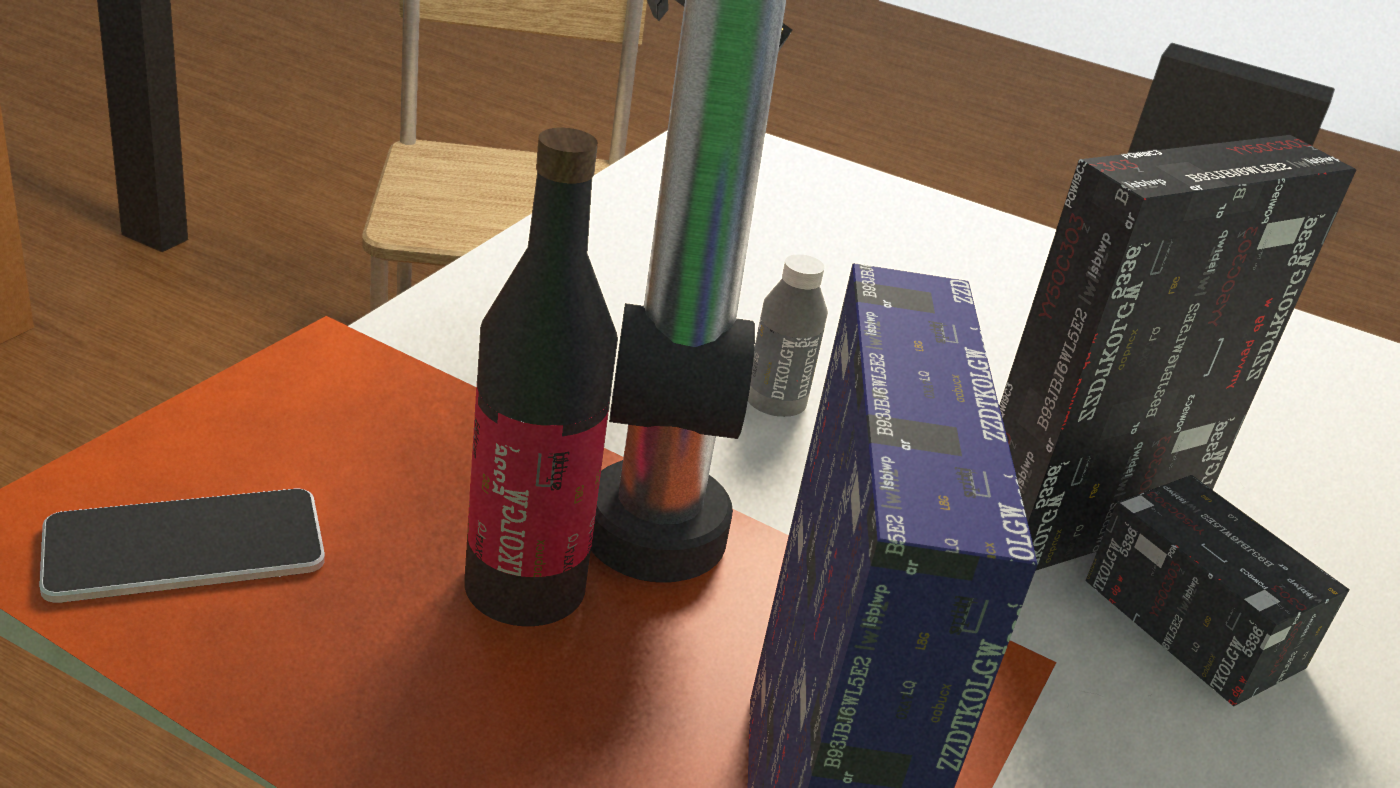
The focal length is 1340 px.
Pick the farther one: the box at pixel (1214,587) or the point at (1388,223).
Out of the box at pixel (1214,587) and the point at (1388,223), the one further from the camera is the point at (1388,223).
Pick the farther one: the point at (491,399) or the point at (939,386).
Out of the point at (491,399) and the point at (939,386), the one further from the camera is the point at (491,399).
Pick the farther one: the phone at pixel (178,544) or the point at (206,165).
Out of the phone at pixel (178,544) and the point at (206,165), the one further from the camera is the point at (206,165).
Pick the farther one: the point at (432,465) or the point at (623,398).
Out of the point at (432,465) and the point at (623,398), the one further from the camera is the point at (432,465).
Please report the distance between the lens and the bottle at pixel (542,406). Answer in inches. No need to be exact.
The range from the camera to the bottle at pixel (542,406) is 28 inches.
Estimate the camera's range to the point at (527,515). Answer in inches. No need to be exact.
Seen from the camera, the point at (527,515) lies at a depth of 30 inches.
